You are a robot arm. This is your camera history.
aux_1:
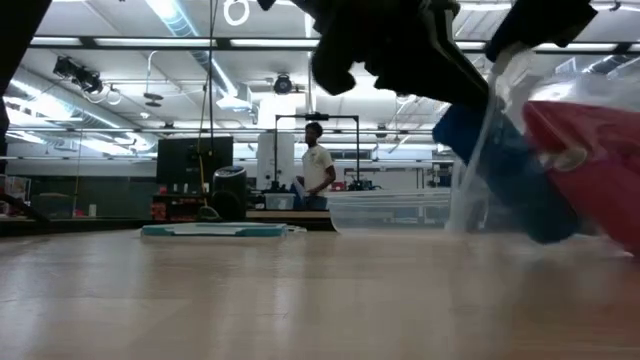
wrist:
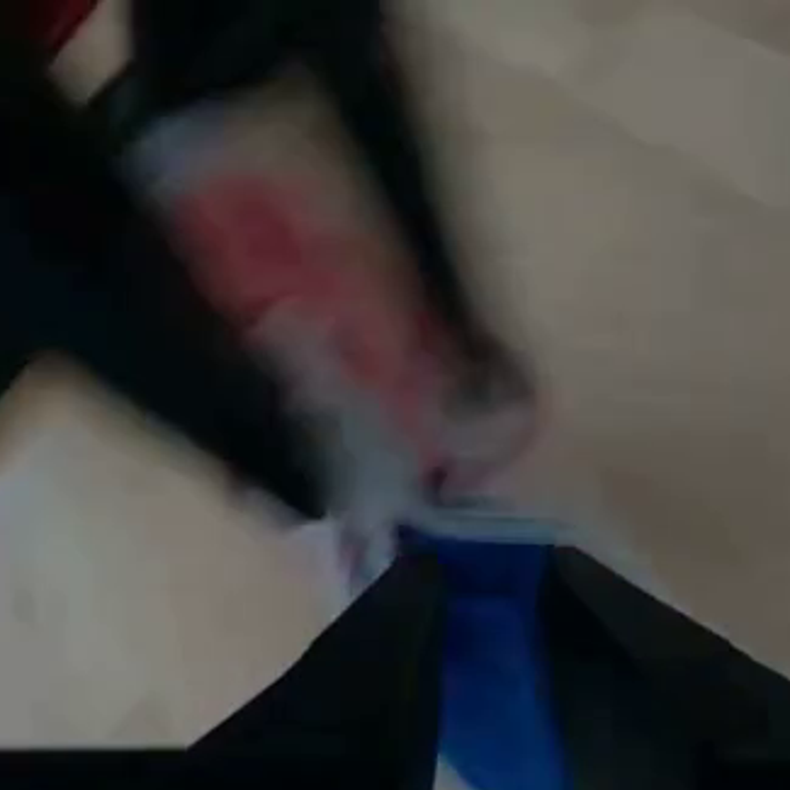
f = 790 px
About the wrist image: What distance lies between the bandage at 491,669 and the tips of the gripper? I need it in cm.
1.2 cm
